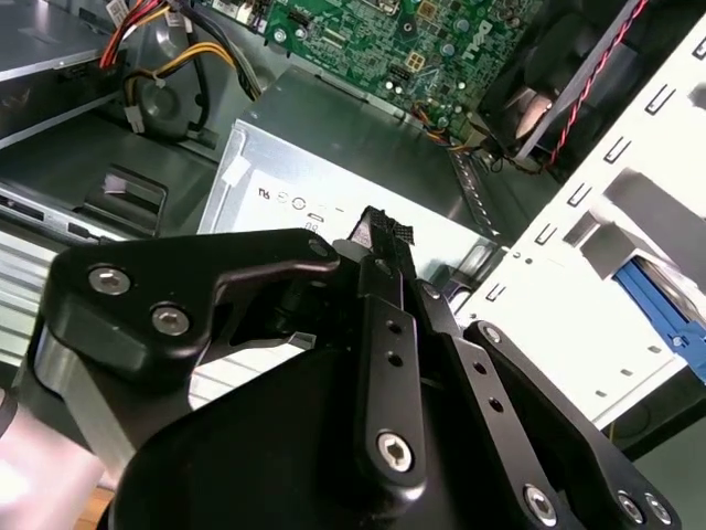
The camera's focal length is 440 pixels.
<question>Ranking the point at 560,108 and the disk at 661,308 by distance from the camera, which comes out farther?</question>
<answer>disk at 661,308</answer>
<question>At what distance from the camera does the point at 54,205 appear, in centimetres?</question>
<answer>21.2</answer>
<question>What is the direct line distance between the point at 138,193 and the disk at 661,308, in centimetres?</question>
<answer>34.7</answer>
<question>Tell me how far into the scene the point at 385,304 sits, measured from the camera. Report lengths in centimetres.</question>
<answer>9.9</answer>
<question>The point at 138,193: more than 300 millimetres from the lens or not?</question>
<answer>Nope</answer>
